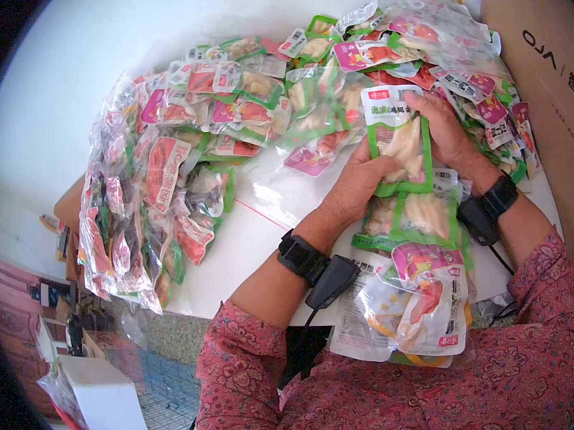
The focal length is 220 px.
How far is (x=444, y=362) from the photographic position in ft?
0.520

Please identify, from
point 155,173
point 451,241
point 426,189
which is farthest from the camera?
point 155,173

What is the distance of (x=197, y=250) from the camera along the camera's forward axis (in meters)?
0.349

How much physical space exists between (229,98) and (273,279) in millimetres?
288

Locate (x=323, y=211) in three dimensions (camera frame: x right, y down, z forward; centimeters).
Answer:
(4.2, -0.3, 25.3)

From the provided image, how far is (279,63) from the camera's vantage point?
406mm

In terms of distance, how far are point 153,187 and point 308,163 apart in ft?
0.943

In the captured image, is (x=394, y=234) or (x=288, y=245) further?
(x=288, y=245)

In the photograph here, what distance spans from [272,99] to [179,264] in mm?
328

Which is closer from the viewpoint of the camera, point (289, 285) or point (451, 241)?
point (451, 241)

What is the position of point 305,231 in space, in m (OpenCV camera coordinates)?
(0.020, 0.018, 0.250)

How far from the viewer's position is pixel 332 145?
1.069ft

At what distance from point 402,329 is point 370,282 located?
65 millimetres

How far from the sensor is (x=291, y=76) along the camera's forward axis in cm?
40.1

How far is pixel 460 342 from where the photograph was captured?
0.144 metres

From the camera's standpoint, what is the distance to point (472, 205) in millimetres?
208

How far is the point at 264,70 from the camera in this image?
399mm

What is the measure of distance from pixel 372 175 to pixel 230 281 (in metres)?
0.271

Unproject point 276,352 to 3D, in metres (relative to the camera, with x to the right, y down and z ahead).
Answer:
(-0.018, 0.170, 0.236)

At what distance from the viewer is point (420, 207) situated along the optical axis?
0.729 ft

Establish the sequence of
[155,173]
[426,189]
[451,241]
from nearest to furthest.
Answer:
[451,241] < [426,189] < [155,173]

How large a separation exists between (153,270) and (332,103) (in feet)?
1.367
